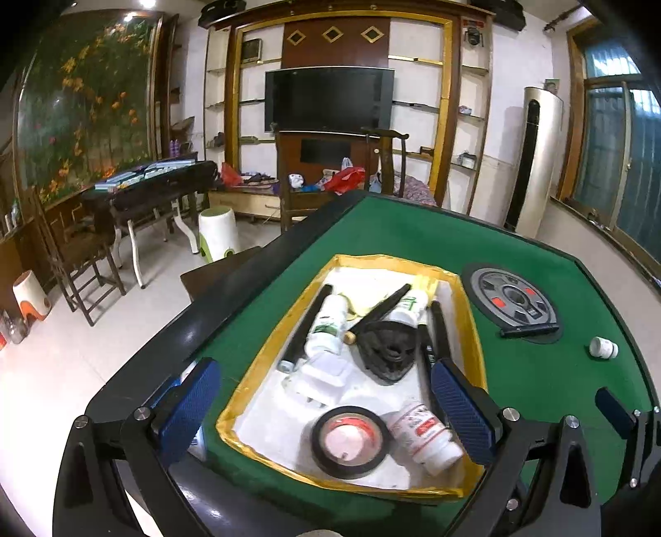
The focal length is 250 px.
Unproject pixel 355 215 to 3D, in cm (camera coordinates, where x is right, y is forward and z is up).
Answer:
(7.0, 60.7, 17.0)

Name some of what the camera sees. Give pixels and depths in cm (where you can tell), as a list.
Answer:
- black stick [304, 329]: 26.0 cm
- black pen [529, 331]: 28.4 cm
- small white bottle [603, 348]
- green felt table [413, 244]: 49.6 cm
- yellow-rimmed tray [265, 364]: 21.0 cm
- round grey control disc [512, 300]: 35.6 cm

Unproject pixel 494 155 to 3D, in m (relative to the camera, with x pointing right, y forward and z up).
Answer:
(1.513, 1.715, 1.168)

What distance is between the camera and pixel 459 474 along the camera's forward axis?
0.14 meters

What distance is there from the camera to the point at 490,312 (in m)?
0.33

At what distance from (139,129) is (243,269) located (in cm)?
320.4

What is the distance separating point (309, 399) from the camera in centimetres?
20.7

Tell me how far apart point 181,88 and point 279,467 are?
3.92 metres

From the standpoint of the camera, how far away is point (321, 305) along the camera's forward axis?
0.29 metres

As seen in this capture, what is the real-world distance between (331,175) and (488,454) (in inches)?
99.03

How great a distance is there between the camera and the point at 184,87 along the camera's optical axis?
2.17 m

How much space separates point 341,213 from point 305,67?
2142 millimetres

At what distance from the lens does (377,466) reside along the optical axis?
14.5 cm

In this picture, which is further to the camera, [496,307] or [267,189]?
[267,189]

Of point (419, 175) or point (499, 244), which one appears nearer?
point (499, 244)

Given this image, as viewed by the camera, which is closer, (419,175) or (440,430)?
(440,430)

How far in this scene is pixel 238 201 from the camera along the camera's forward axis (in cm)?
234.5

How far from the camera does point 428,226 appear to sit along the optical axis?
0.60 metres
